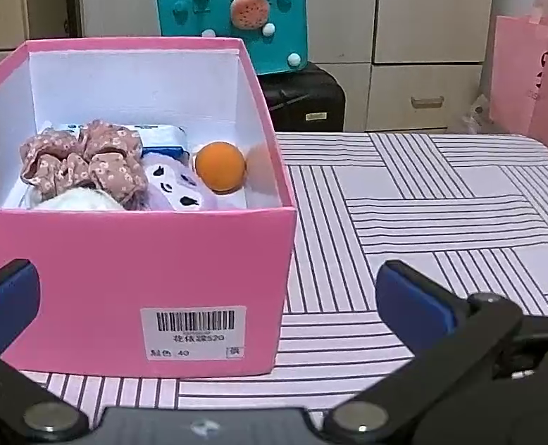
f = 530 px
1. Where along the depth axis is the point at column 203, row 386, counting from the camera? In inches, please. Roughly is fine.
11 inches
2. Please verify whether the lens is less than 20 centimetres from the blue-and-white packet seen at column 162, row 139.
nope
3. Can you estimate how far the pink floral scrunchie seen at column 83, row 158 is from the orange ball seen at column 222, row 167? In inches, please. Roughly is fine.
5 inches
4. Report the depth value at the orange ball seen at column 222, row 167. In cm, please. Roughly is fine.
43 centimetres
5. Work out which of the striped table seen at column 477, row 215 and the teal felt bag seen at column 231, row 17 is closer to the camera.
the striped table
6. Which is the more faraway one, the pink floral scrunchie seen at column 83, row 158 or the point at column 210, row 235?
the pink floral scrunchie seen at column 83, row 158
